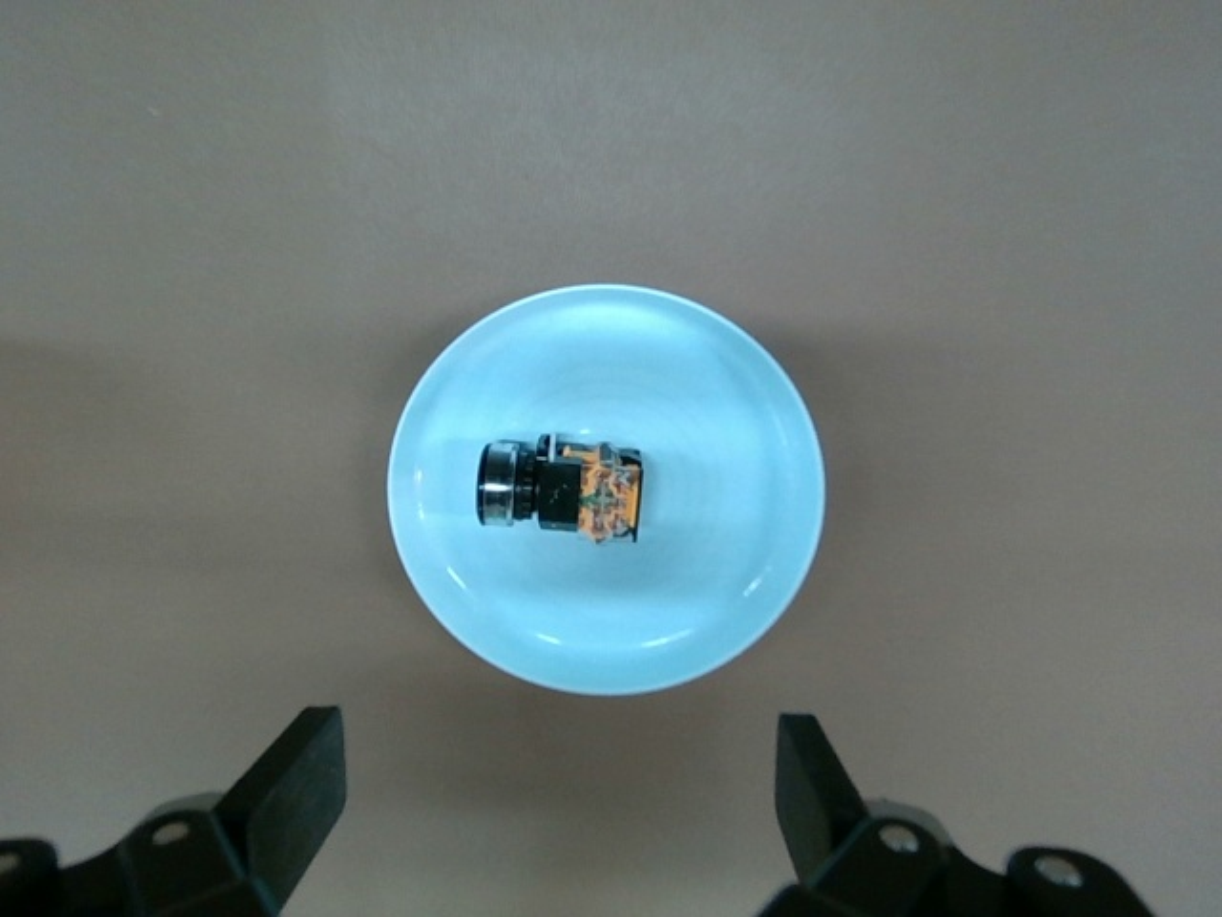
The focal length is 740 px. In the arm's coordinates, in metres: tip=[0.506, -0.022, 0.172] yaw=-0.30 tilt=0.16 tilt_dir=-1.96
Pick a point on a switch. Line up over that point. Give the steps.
Switch: pixel (558, 488)
Going straight down, the gripper lands at: (590, 511)
Error right in the image ≈ -0.012 m
Error up in the image ≈ 0.010 m
Image right, in the arm's axes = (cos(yaw), sin(yaw)) = (cos(-0.30), sin(-0.30)) = (0.955, -0.296)
Image up, in the arm's axes = (-sin(yaw), cos(yaw)) = (0.296, 0.955)
Move = error right × image right + error up × image up = -0.012 × (0.955, -0.296) + 0.010 × (0.296, 0.955) = (-0.009, 0.013) m
Goal = tip + move = (0.506, -0.022) + (-0.009, 0.013) = (0.497, -0.009) m
Distance to move = √((-0.009)² + 0.013²) = 0.016 m
Lined up before the move (within 0.02 m)? 0.016 < 0.02, so yes
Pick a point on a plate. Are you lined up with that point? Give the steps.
Plate: pixel (726, 575)
Going straight down, the gripper lands at: (590, 511)
Error right in the image ≈ 0.059 m
Error up in the image ≈ -0.039 m
Image right, in the arm's axes = (cos(yaw), sin(yaw)) = (cos(-0.30), sin(-0.30)) = (0.955, -0.296)
Image up, in the arm's axes = (-sin(yaw), cos(yaw)) = (0.296, 0.955)
Move = error right × image right + error up × image up = 0.059 × (0.955, -0.296) + (-0.039) × (0.296, 0.955) = (0.045, -0.055) m
Goal = tip + move = (0.506, -0.022) + (0.045, -0.055) = (0.551, -0.077) m
Distance to move = √(0.045² + (-0.055)²) = 0.071 m
Lined up (within 0.02 m)? 0.071 ≥ 0.02, so no
